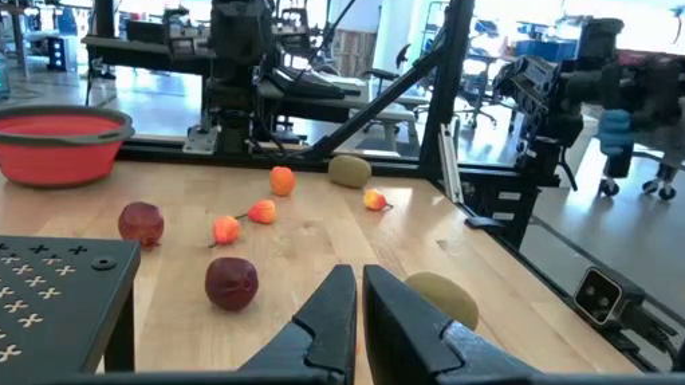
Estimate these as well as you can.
In a photo editor, should I drag the brown-green kiwi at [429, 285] right or left to bring it horizontally closer to the dark red ball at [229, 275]?
left

In the horizontal range covered by the dark red ball and the brown-green kiwi, is the brown-green kiwi at the right or left end?
right

